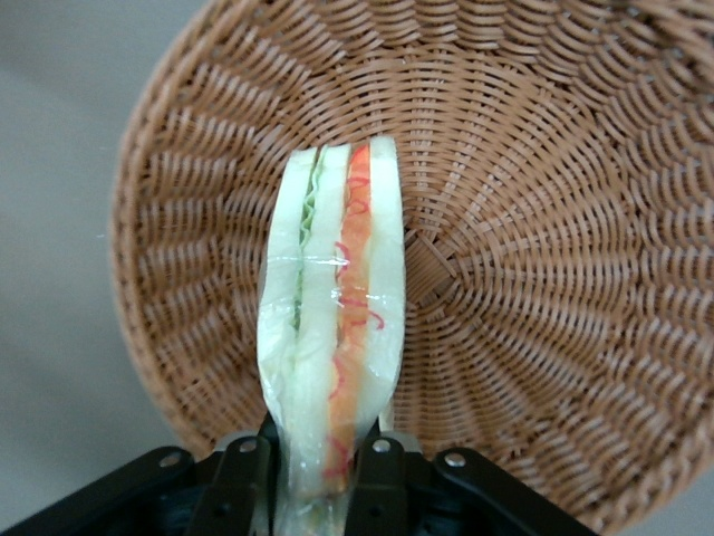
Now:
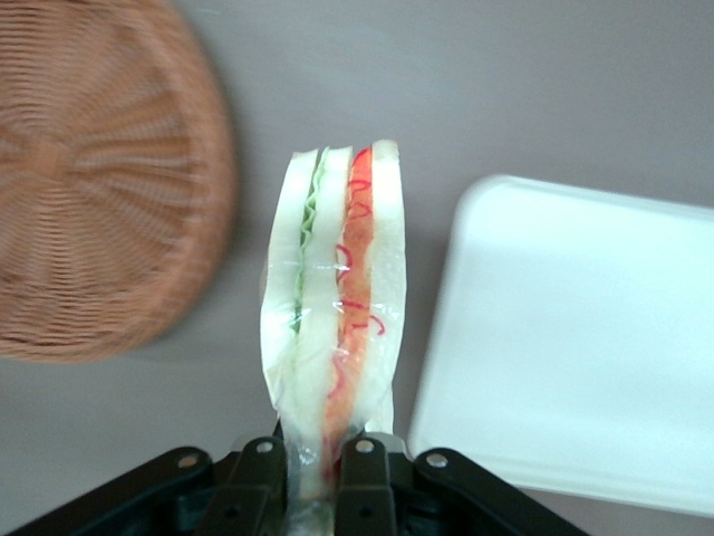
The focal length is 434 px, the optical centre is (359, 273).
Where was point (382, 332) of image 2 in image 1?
moved
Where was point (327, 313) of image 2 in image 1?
moved
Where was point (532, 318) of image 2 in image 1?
out of view
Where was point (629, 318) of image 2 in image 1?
out of view
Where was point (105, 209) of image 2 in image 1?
[456, 354]
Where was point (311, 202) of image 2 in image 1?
moved
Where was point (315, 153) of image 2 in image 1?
moved
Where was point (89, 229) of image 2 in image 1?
[419, 369]
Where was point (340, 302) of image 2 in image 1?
moved
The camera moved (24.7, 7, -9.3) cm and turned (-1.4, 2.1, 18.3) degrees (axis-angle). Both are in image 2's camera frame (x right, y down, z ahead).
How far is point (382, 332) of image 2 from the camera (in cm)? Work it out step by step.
Match in image 1: it moved, so can't triangulate
Depth: about 13.7 cm
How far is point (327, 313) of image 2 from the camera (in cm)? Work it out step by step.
Match in image 1: it moved, so can't triangulate
Depth: about 13.8 cm
